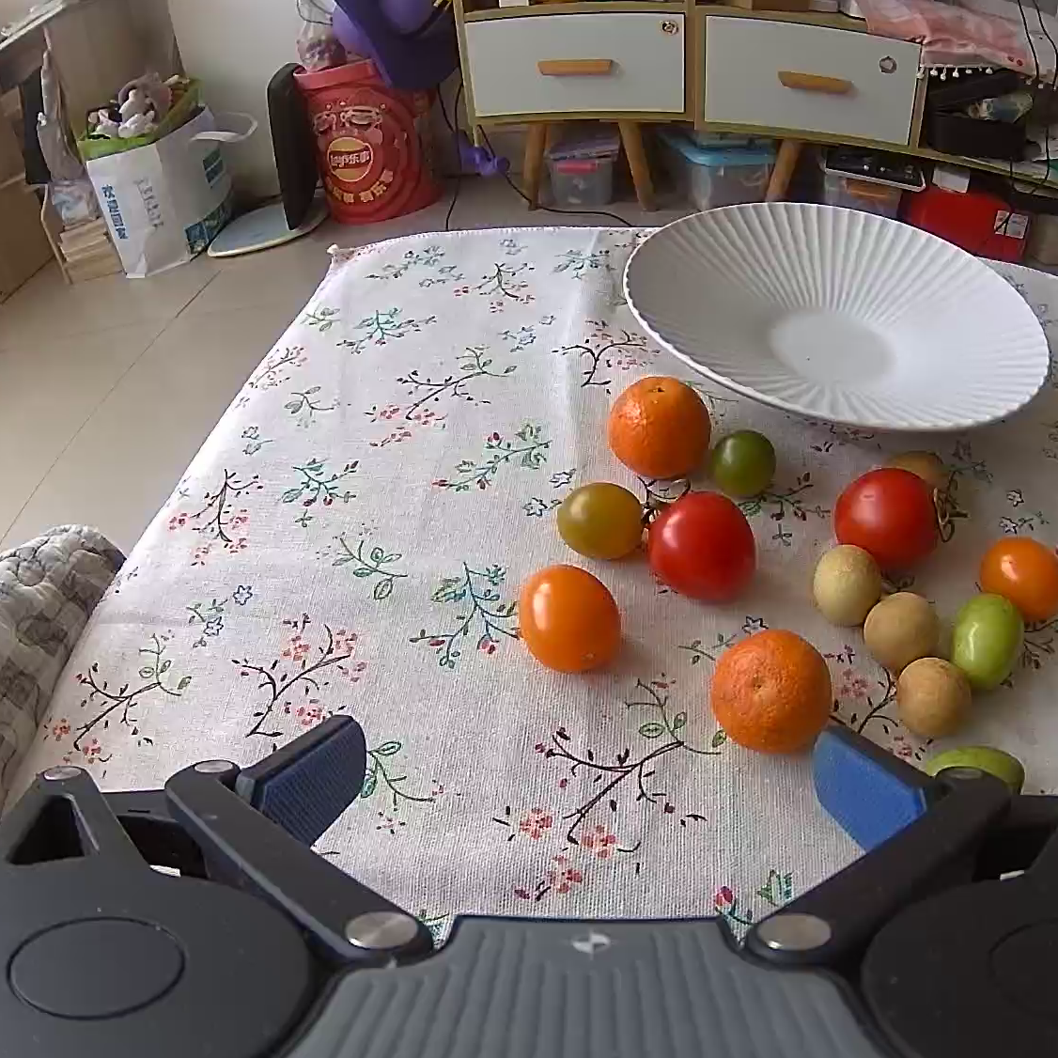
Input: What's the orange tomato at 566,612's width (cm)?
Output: 3.2 centimeters
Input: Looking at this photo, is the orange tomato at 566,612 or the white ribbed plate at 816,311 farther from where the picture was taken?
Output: The white ribbed plate
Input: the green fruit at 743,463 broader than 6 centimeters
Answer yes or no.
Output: No
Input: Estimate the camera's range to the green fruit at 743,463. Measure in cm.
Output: 26.0 centimeters
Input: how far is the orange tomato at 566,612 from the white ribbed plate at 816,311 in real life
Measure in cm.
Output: 23.4 centimeters
